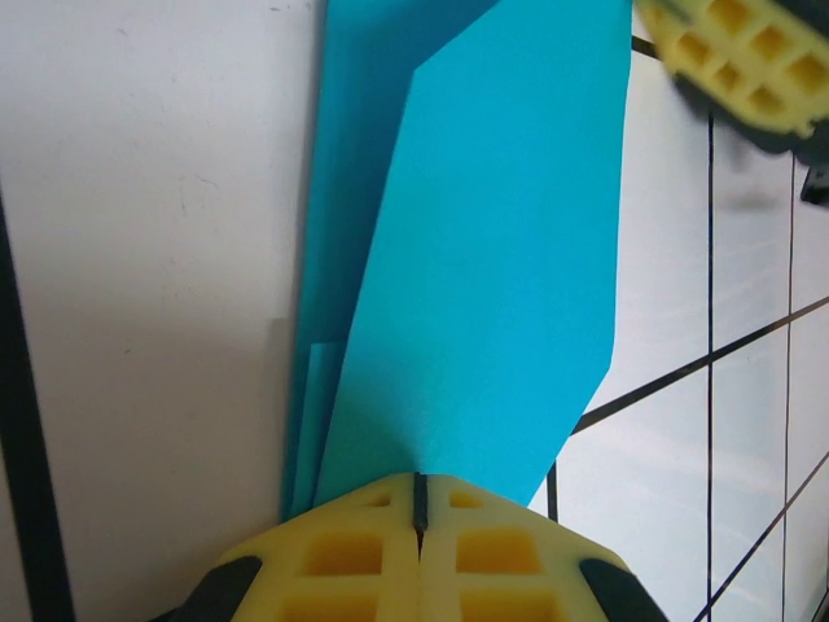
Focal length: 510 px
Say whether the arm needs to shift left or right to align with the teal paper at pixel (x=476, y=363).
A) left
B) right

B

How far above or below the gripper's pointing line does the teal paper at pixel (x=476, y=363) sit in the in-hand camera?

1.8 cm up.

How far must the end effector move forward until its tips are level with the teal paper at pixel (x=476, y=363)?
A) 1.9 cm
B) 0.9 cm
C) 0.4 cm
D) 4.2 cm

A

